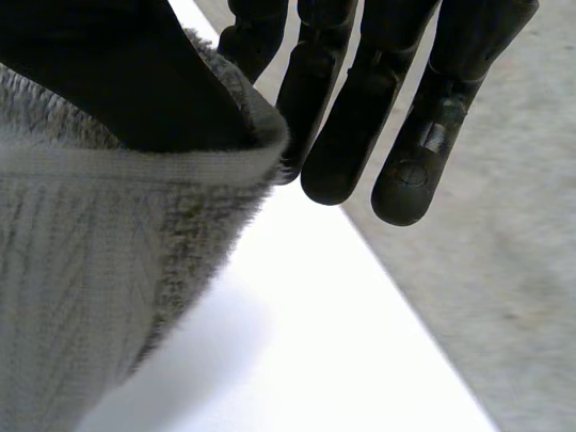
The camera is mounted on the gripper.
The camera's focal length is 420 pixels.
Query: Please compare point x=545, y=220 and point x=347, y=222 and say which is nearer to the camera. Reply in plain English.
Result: Point x=545, y=220, by the look of it.
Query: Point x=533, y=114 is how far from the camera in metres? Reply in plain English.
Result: Looks like 0.512 m.
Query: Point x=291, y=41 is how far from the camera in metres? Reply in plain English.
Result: Estimated at 0.673 m.
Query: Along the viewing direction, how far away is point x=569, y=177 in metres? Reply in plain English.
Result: I'd estimate 0.503 m.
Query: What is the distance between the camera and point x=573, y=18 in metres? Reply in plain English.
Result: 0.478 m, roughly.
